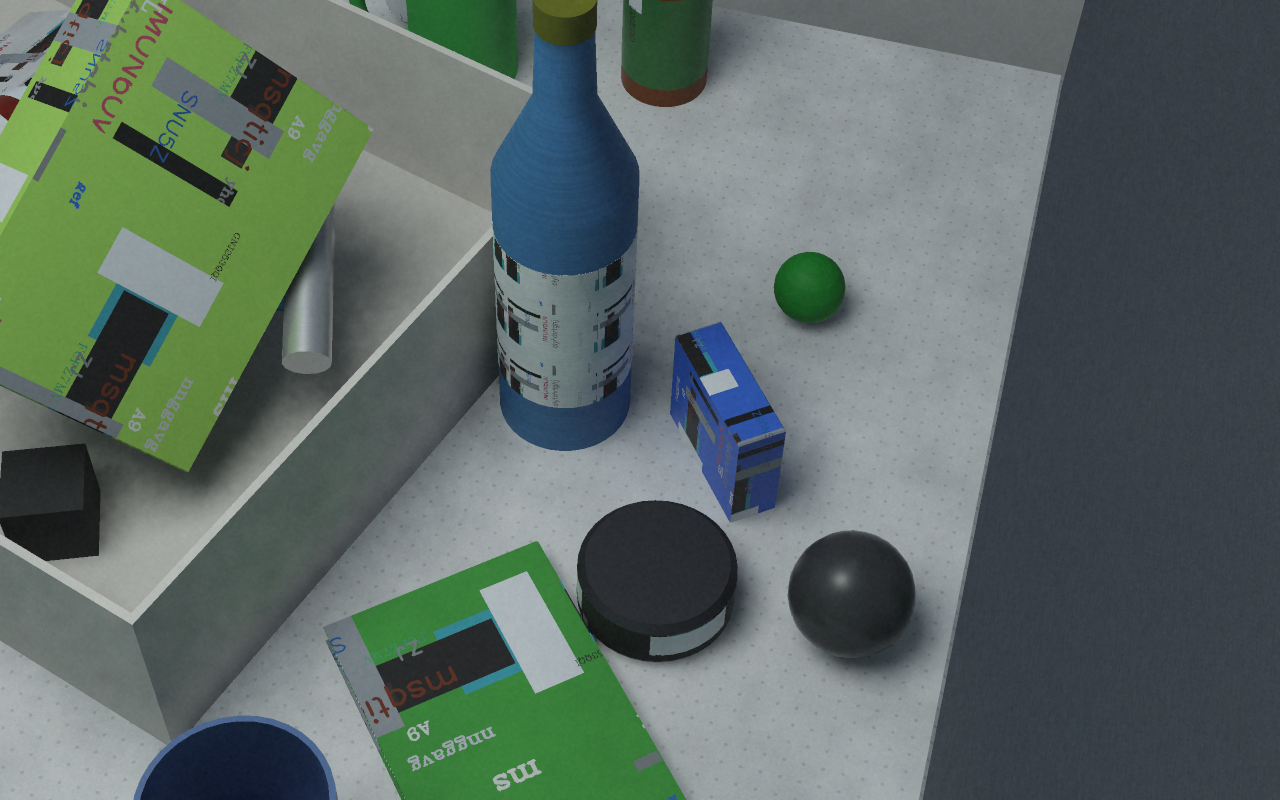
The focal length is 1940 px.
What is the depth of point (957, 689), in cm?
183.0
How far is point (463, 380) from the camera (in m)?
1.10
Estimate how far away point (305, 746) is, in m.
0.89
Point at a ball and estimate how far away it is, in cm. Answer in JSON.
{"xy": [851, 594], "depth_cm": 98.5}
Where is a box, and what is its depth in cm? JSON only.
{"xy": [726, 421], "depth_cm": 103.7}
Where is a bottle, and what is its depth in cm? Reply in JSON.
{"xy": [564, 245], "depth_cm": 97.5}
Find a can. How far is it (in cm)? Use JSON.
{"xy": [656, 580], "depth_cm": 101.7}
